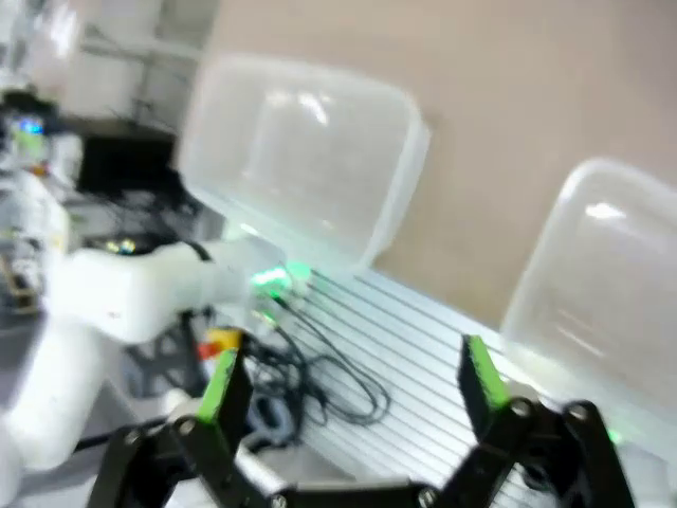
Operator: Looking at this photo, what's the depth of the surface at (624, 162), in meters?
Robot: It's roughly 0.243 m from the lens.
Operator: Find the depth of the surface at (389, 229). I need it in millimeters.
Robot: Looks like 331 mm.
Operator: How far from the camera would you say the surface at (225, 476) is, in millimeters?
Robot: 76 mm, roughly.
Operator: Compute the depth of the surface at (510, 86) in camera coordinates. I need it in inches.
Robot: Somewhere near 10.4 in.
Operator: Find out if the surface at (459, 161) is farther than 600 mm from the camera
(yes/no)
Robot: No
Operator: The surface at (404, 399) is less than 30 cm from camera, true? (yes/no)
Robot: No
